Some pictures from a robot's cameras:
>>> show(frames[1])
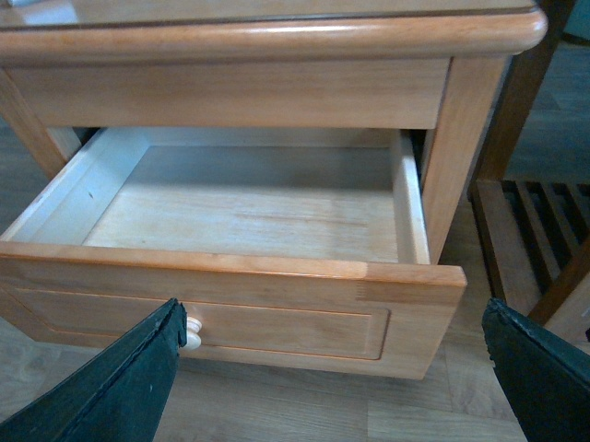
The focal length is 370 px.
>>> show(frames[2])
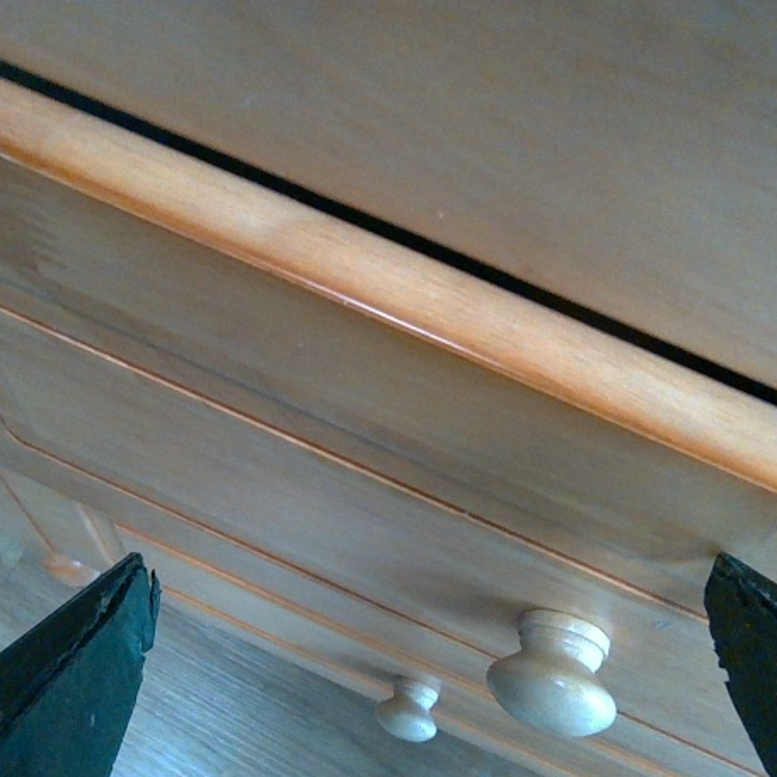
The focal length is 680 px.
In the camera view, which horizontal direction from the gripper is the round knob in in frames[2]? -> right
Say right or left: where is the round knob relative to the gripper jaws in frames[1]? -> left
